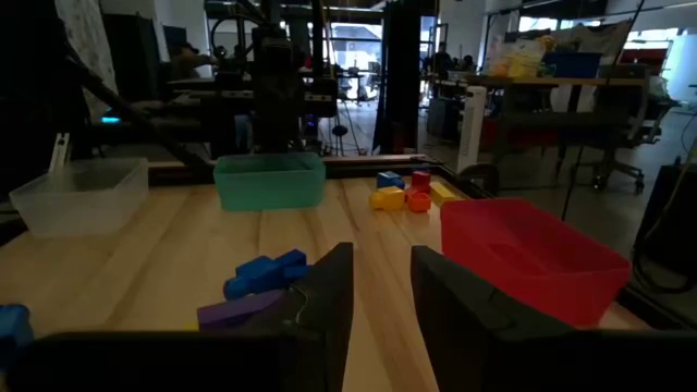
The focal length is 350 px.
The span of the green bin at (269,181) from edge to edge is 17 cm.
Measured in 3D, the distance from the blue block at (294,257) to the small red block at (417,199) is 27 cm.
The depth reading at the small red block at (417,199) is 59 cm.
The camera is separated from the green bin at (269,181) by 57 cm.
